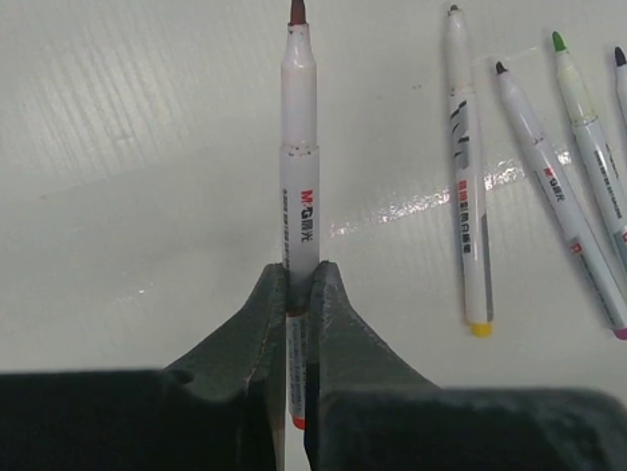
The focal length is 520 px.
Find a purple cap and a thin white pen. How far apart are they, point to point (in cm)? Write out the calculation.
Purple cap: at (624, 335), depth ~ 22.0 cm
Thin white pen: at (467, 147), depth ~ 19.1 cm
Difference in the image plane ~ 10.8 cm
Depth difference = 22.0 - 19.1 = 2.9 cm
Straight-line distance = sqrt(difference in the image plane**2 + depth difference**2) = sqrt(10.8**2 + 2.9**2) = 11.2 cm
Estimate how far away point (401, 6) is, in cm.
18.3
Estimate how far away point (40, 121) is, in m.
0.181
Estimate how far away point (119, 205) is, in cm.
19.1
